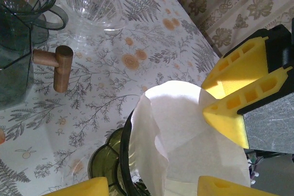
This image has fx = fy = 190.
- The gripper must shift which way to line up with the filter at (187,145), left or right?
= right
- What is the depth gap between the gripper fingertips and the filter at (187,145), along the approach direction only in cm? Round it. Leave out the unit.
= 6
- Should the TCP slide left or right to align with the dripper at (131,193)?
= left
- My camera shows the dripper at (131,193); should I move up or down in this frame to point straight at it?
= down
